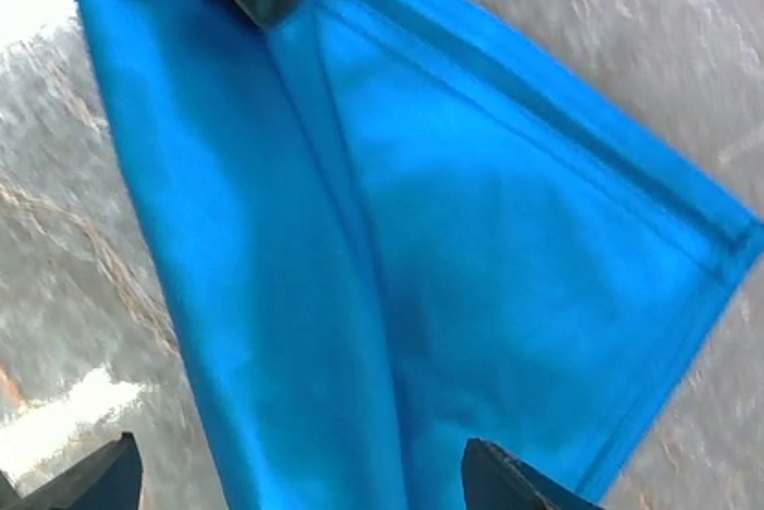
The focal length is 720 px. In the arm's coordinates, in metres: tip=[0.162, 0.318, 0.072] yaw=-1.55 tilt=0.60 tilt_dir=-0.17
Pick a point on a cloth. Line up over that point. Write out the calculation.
Cloth: at (420, 245)
Spot straight below the gripper: (277, 383)
Gap right in the picture ≈ 0.042 m
Gap up in the picture ≈ 0.035 m
Picture right, in the arm's axes = (cos(yaw), sin(yaw)) = (cos(-1.55), sin(-1.55)) = (0.021, -1.000)
Picture up, in the arm's axes = (-sin(yaw), cos(yaw)) = (1.000, 0.021)
Move = gap right · picture right + gap up · picture up = 0.042 · (0.021, -1.000) + 0.035 · (1.000, 0.021) = (0.036, -0.041) m
New position = tip + move = (0.162, 0.318) + (0.036, -0.041) = (0.198, 0.277) m
Length of the move = √(0.036² + (-0.041)²) = 0.055 m
Lined up already (within 0.02 m)? 0.055 ≥ 0.02, so no
